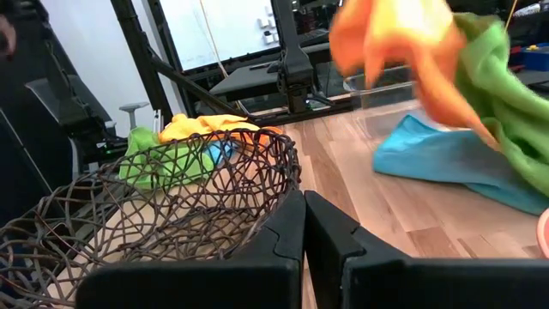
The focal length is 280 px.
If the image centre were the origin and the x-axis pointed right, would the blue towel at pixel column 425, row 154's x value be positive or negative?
Positive
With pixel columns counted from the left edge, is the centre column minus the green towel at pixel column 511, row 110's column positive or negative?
Negative
